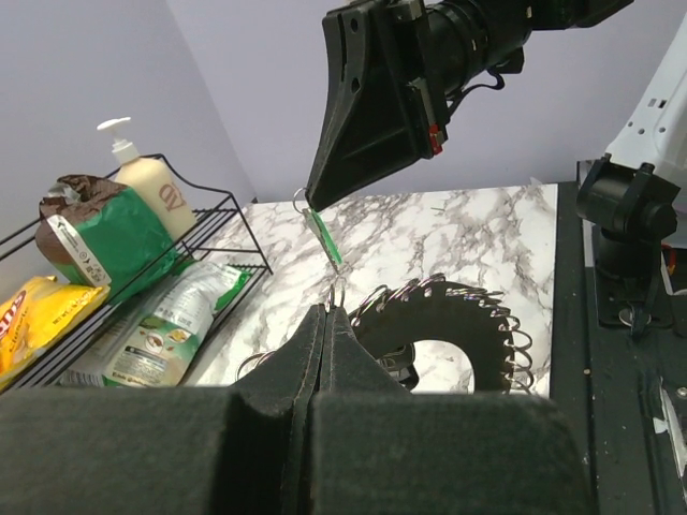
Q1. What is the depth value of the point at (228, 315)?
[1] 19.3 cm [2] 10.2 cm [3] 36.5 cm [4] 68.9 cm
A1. 4

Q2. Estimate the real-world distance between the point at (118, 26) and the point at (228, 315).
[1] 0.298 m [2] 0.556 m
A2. 2

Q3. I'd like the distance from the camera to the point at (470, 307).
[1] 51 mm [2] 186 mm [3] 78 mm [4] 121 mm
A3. 2

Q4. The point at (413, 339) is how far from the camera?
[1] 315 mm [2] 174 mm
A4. 2

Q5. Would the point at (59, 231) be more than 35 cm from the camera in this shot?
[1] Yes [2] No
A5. 1

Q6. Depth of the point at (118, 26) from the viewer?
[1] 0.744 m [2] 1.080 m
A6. 1

